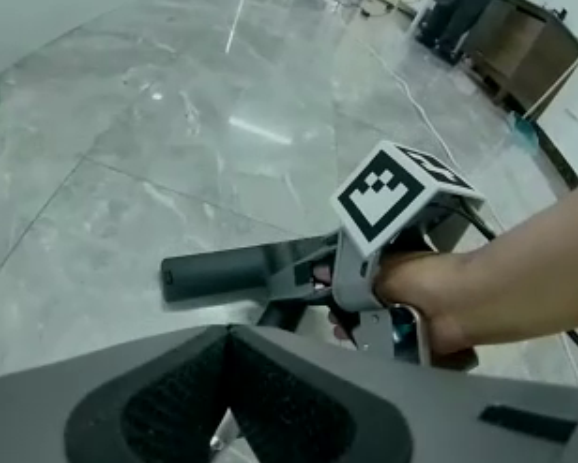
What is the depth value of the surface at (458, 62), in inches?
83.9 in
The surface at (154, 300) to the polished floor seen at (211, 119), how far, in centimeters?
33.4 cm
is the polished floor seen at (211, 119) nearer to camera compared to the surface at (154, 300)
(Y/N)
N
